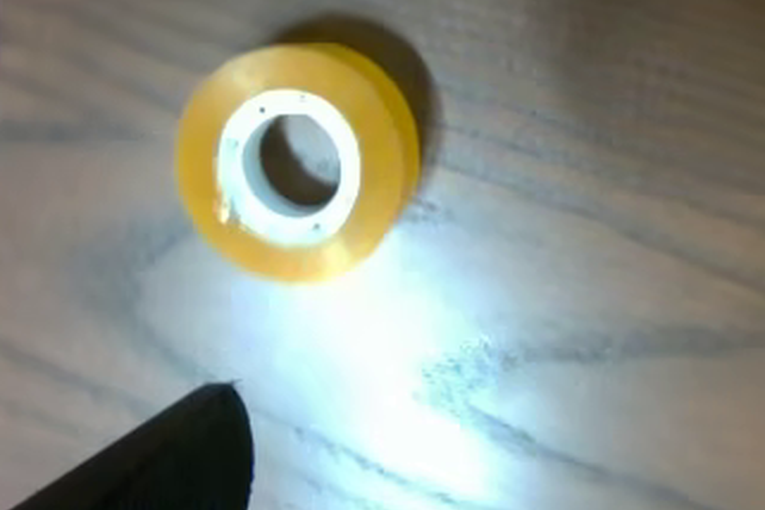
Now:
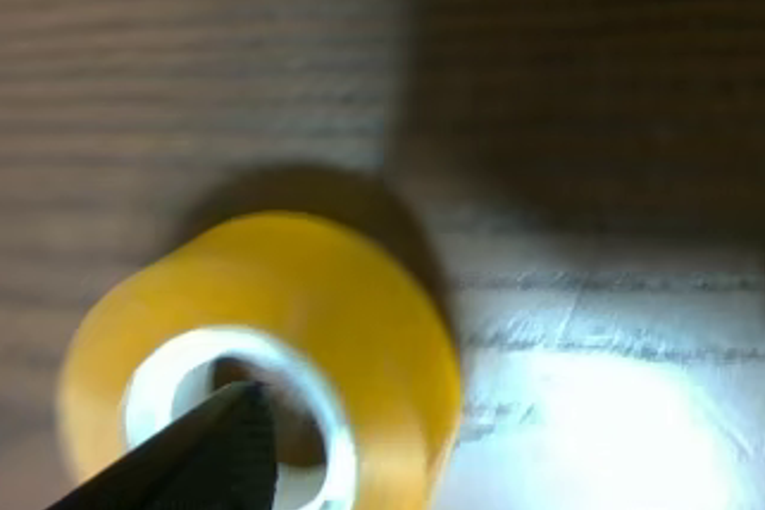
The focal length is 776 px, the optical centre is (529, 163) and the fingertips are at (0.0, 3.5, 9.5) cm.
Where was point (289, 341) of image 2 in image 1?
[342, 115]
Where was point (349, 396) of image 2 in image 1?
[364, 160]
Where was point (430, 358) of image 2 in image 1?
[410, 159]
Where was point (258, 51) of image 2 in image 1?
out of view
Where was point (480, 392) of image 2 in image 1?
[425, 192]
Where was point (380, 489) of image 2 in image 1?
[358, 225]
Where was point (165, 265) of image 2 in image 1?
[274, 49]
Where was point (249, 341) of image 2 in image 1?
[318, 107]
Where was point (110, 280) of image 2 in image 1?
[219, 54]
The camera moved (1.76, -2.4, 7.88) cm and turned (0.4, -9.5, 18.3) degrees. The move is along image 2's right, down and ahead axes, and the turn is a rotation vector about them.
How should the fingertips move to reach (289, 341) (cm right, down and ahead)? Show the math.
In image 1: (342, 115)
Lens distortion: small
With the camera's turn undone = (342, 115) rotated by (-0.4, 9.5, -18.3) degrees = (467, 161)
Disparity in y = 161 - 341 = -180 px
Pixels from centre = 161 - 163 = -2 px
Depth = (focal length * move down - pixels from centre * move ahead) / disparity = (776 * (-2.4) - (-2) * 7.88) / (-180) = (-1862.4 - (-15.76)) / (-180) = -1846.64 / (-180) = 10.3 cm
Right of the camera = (x - centre x) * depth / focal length = (289 - 529) * 10.3 / 776 = -3.2 cm
Down from the camera = (y - centre y) * depth / focal length = (341 - 163) * 10.3 / 776 = 2.4 cm
Offset = (right, down, depth) - fingertips = (-3.2, 2.4, 10.3) - (0.0, 3.5, 9.5) = (-3.2, -1.1, 0.8) cm
Would the fingertips close on that exact spot? maybe
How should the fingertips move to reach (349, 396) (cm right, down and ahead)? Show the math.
In image 1: (364, 160)
Lens distortion: small
With the camera's turn undone = (364, 160) rotated by (-0.4, 9.5, -18.3) degrees = (501, 196)
Disparity in y = 196 - 396 = -200 px
Pixels from centre = 196 - 163 = 33 px
Depth = (focal length * move down - pixels from centre * move ahead) / disparity = (776 * (-2.4) - 33 * 7.88) / (-200) = (-1862.4 - 260.04) / (-200) = -2122.44 / (-200) = 10.6 cm
Right of the camera = (x - centre x) * depth / focal length = (349 - 529) * 10.6 / 776 = -2.5 cm
Down from the camera = (y - centre y) * depth / focal length = (396 - 163) * 10.6 / 776 = 3.2 cm
Offset = (right, down, depth) - fingertips = (-2.5, 3.2, 10.6) - (0.0, 3.5, 9.5) = (-2.5, -0.3, 1.1) cm
Would the fingertips close on that exact spot? maybe
